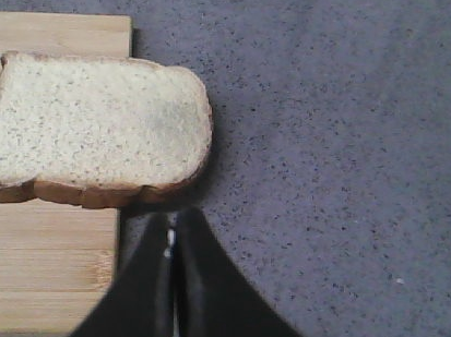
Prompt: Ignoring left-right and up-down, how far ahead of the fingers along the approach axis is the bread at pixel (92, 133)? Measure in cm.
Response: 18.9 cm

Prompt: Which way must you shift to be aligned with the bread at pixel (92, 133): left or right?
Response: left

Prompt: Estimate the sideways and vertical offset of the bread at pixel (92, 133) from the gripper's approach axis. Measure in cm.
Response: left: 5.0 cm / down: 5.5 cm

